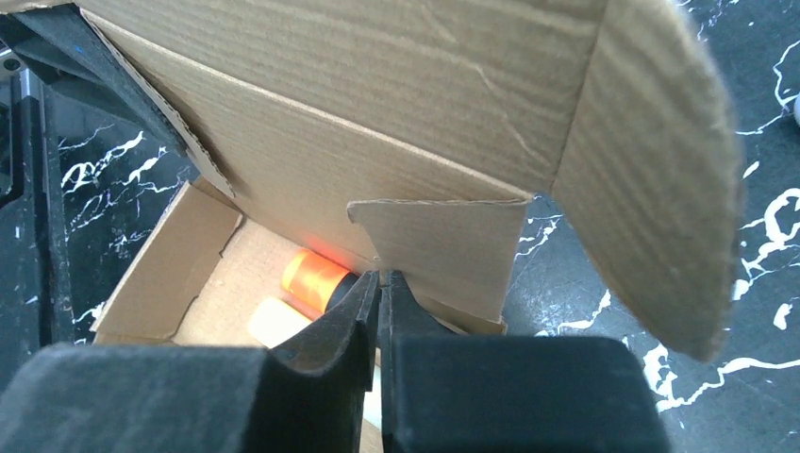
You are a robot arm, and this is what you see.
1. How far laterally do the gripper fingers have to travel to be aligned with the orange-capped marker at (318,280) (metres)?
Left 0.037 metres
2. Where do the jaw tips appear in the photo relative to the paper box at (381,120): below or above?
Below
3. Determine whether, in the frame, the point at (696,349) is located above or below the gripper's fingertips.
Below
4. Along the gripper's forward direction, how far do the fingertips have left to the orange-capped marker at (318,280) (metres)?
0.042 metres
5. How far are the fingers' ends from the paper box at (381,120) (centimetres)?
6.8 centimetres
